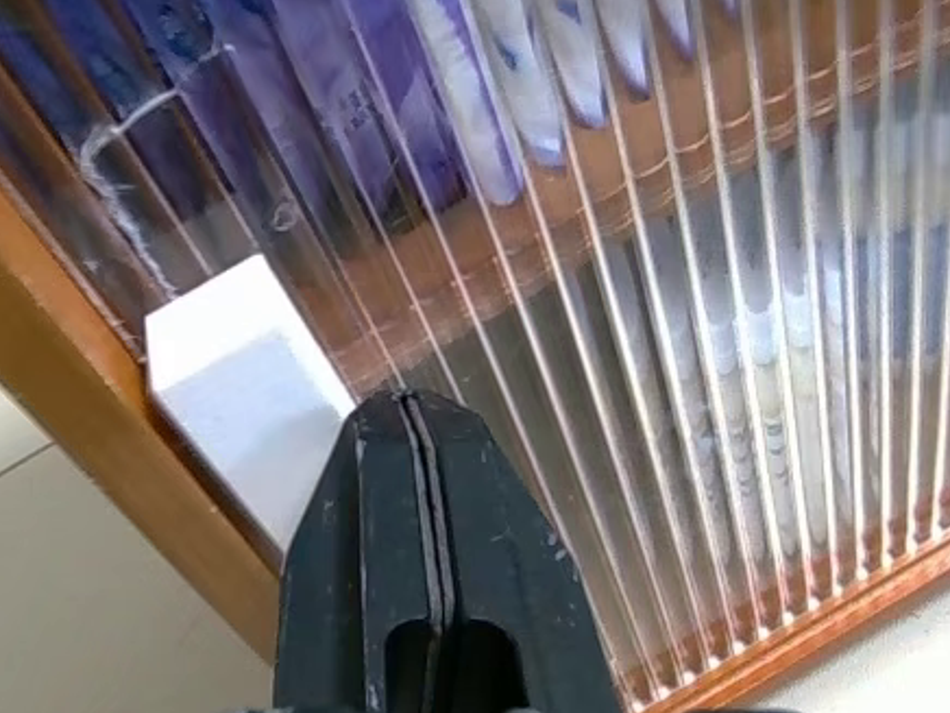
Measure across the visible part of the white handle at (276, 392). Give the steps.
Actual size ≈ 1.8 cm
Edges: (193, 446), (327, 361)
Size in pixels = √((327 − 193)² + (446 − 361)²) = 159 px
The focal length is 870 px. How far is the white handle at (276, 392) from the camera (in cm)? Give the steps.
Distance = focal length × actual size ÷ size in pixels = 870 × 1.8 ÷ 159 = 9.8 cm
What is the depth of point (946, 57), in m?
0.121
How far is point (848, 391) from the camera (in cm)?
15.4
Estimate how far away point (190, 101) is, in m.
0.094
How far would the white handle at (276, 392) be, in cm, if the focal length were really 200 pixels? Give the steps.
Distance = focal length × actual size ÷ size in pixels = 200 × 1.8 ÷ 159 = 2.3 cm
